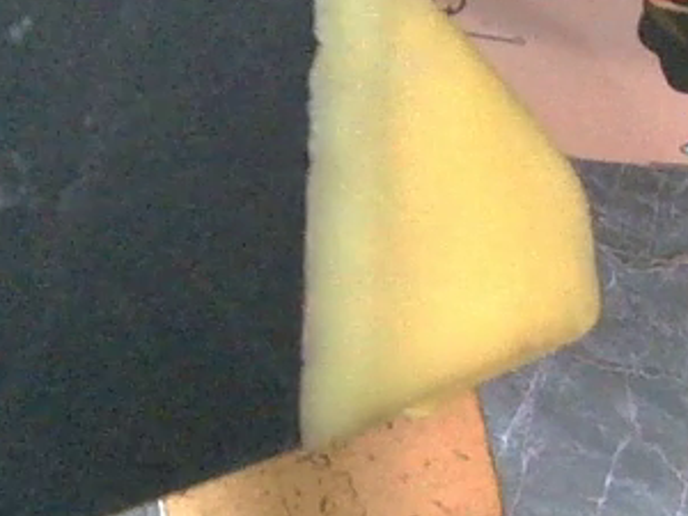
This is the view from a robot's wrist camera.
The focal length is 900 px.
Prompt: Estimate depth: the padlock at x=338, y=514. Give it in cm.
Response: 7.5 centimetres from the camera.

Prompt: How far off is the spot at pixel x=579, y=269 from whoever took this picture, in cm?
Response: That's 7.6 centimetres.

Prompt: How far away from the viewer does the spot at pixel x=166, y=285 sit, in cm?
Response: I'd say 5.4 centimetres.

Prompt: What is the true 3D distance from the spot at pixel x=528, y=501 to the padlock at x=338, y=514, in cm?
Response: Around 11.1 centimetres.

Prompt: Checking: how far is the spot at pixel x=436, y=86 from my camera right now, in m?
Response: Roughly 0.064 metres from the viewpoint.

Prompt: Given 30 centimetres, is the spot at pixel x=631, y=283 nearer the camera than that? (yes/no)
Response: Yes

